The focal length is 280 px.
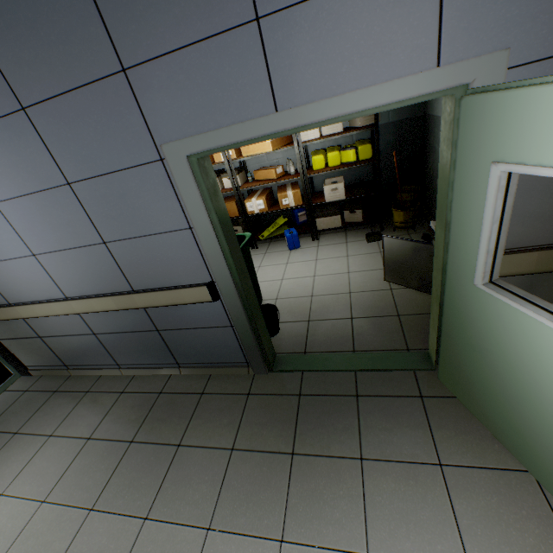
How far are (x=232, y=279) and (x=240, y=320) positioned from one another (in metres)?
0.44

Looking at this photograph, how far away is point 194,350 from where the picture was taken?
2.84 meters

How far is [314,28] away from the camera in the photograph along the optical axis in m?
1.34

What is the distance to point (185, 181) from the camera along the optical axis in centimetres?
185

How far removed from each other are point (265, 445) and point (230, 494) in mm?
395

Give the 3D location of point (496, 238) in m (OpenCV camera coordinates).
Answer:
(1.11, -0.19, 1.40)

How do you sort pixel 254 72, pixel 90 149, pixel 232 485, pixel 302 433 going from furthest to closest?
pixel 302 433, pixel 232 485, pixel 90 149, pixel 254 72

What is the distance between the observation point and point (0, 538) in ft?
6.81

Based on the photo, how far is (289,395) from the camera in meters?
2.53

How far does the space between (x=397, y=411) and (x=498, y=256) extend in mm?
1392

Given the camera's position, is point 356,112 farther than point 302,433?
No

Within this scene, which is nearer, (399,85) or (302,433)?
(399,85)

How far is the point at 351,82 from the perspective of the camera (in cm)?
142

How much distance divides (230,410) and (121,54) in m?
2.70

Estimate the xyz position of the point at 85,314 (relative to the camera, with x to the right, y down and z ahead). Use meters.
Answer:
(-1.97, 0.40, 2.85)

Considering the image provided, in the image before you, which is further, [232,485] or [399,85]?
[232,485]

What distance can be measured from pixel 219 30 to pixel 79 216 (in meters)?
1.68

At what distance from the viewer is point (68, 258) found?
246cm

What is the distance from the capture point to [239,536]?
175 centimetres

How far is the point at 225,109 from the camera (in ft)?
5.23

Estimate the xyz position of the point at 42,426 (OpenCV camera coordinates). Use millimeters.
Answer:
(-2462, 1579, 2912)

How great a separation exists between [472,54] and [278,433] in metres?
2.66

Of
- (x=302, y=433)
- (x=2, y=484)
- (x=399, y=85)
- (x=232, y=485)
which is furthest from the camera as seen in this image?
(x=2, y=484)
